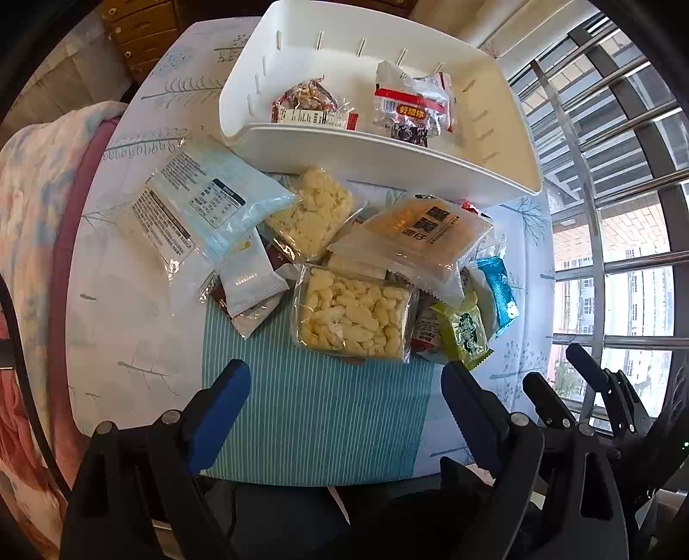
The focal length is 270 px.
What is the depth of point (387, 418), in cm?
27.9
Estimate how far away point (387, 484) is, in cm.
26.6
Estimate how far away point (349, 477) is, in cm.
25.9
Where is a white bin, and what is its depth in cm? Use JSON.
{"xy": [501, 168], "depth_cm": 27.2}
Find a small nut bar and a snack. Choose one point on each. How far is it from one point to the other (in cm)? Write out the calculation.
Small nut bar: at (345, 315), depth: about 23.6 cm
Snack: at (307, 226), depth: about 24.9 cm
Gap in the image plane: about 9.2 cm
Depth gap = 24.9 - 23.6 = 1.3 cm
Distance = sqrt(gap in the image plane^2 + depth gap^2) = sqrt(9.2^2 + 1.3^2) = 9.3 cm
